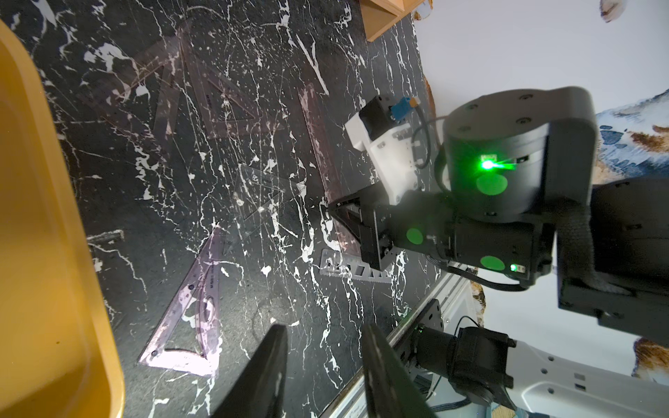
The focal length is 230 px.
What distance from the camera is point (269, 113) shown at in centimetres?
27.1

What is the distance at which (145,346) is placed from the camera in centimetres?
18.1

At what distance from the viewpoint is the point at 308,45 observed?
32.0 centimetres

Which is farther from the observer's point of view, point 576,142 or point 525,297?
point 525,297

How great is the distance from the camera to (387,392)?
6.4cm

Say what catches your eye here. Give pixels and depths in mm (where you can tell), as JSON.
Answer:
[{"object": "reddish straight ruler", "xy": [319, 138], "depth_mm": 318}, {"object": "clear set square", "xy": [260, 192]}, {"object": "toothed strip", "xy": [348, 268], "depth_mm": 332}, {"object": "storage box", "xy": [35, 216]}, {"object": "purple set square", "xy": [189, 310], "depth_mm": 202}]

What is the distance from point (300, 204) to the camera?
289mm

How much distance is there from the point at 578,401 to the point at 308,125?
1.435 ft

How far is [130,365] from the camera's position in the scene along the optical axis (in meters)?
0.17

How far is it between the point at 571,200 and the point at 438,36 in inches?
21.81

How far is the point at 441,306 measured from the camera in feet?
1.65

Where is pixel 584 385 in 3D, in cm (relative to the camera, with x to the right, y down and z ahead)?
(29.5, 19.4, 26.7)

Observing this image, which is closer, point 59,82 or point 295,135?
point 59,82

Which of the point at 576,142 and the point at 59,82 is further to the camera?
the point at 59,82

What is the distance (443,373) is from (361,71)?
482 millimetres

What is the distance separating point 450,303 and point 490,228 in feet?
1.41

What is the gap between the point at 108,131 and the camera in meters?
0.18

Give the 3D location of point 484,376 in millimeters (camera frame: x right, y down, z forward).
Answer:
(220, 223, 323)
